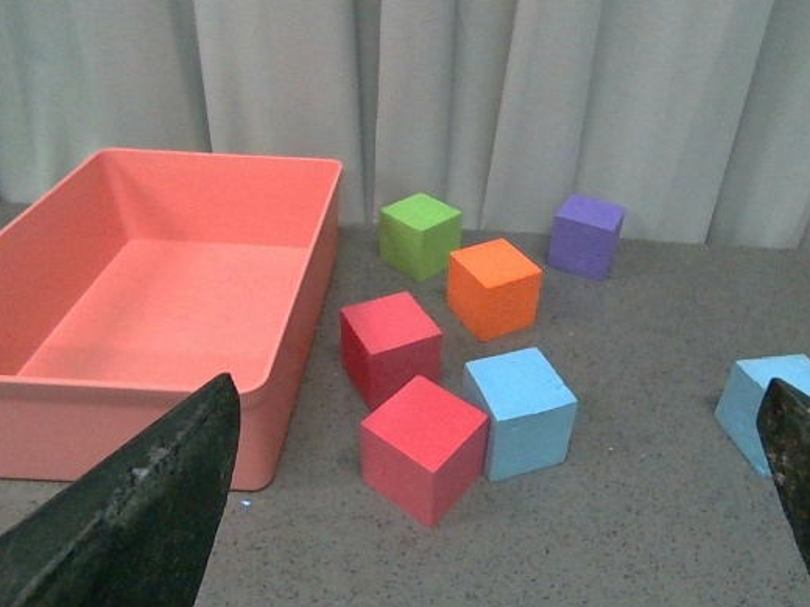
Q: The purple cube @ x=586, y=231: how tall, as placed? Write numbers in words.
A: six centimetres
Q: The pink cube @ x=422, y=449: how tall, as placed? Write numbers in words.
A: six centimetres
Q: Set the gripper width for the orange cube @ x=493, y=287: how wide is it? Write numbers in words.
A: nine centimetres
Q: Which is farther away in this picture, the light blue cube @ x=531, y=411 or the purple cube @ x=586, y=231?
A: the purple cube
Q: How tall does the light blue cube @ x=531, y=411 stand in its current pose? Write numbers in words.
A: six centimetres
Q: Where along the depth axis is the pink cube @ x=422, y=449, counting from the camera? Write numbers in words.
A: thirty-eight centimetres
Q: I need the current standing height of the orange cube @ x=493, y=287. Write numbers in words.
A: six centimetres
